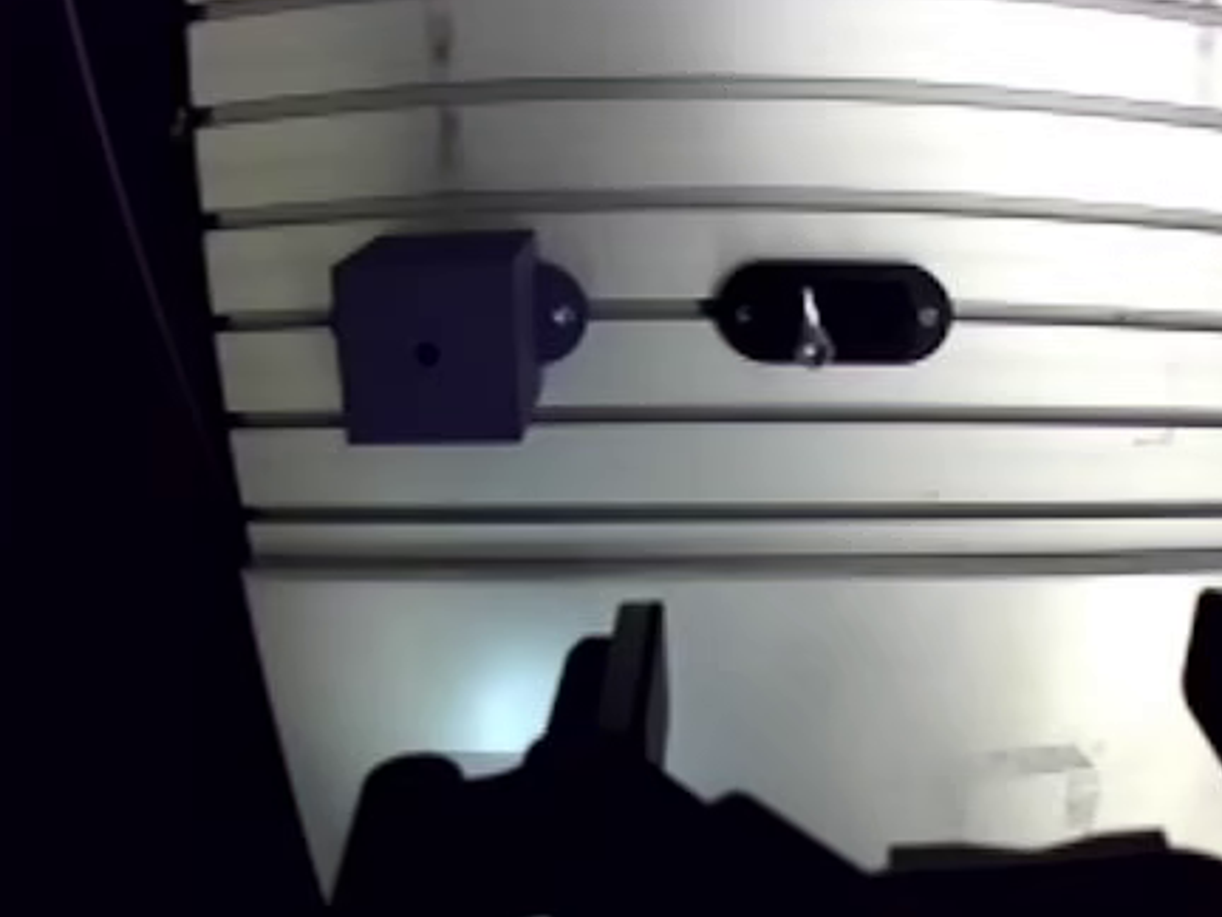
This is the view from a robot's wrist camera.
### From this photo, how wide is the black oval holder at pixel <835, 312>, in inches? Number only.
1.8

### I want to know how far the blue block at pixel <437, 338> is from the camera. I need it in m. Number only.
0.414

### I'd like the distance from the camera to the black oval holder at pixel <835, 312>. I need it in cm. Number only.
47.3

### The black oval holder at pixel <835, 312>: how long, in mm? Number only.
110

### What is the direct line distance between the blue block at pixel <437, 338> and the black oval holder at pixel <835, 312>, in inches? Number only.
6.8

